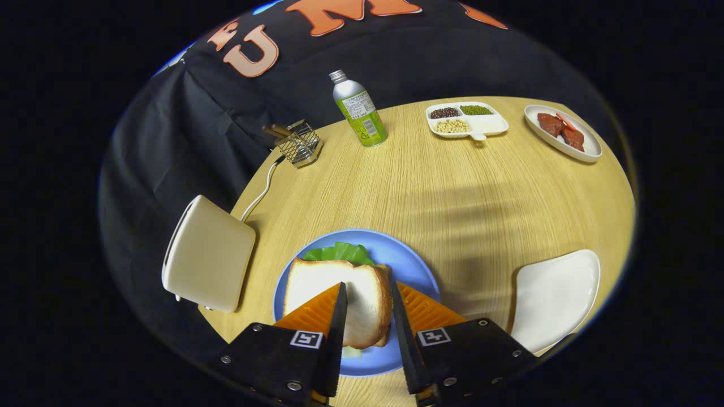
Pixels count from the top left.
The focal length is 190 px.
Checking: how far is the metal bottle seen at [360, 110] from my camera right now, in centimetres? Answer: The camera is 29.4 centimetres from the metal bottle seen at [360, 110].
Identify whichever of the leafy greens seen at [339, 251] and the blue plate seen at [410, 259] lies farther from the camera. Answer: Farther: the leafy greens
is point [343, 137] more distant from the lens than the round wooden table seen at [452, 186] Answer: Yes
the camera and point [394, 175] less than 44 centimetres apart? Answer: Yes
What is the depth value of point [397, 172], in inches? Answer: That's 11.6 inches.
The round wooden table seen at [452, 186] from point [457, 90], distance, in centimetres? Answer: About 45.9 centimetres.
